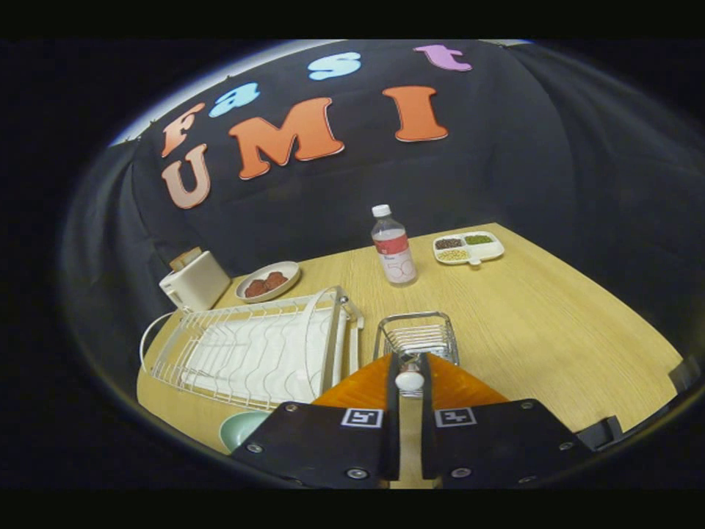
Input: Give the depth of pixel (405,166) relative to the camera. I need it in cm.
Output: 60.5 cm
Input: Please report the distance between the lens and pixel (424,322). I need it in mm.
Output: 338 mm
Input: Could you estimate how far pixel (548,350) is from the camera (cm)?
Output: 20.5 cm
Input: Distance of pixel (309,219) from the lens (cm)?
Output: 70.0 cm
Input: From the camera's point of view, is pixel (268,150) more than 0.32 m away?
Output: yes
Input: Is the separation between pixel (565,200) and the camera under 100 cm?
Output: yes
